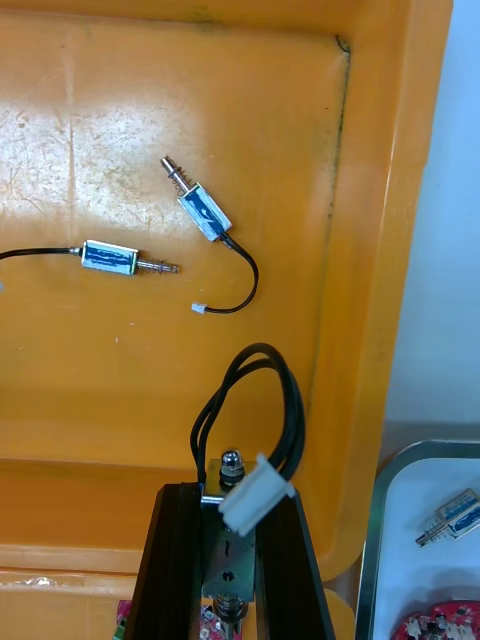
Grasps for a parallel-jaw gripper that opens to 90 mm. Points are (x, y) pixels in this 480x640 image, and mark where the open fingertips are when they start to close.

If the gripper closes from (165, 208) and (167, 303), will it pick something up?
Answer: No

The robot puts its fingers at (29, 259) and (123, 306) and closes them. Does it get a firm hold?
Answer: No

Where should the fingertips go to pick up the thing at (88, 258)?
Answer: [[129, 290], [138, 229]]

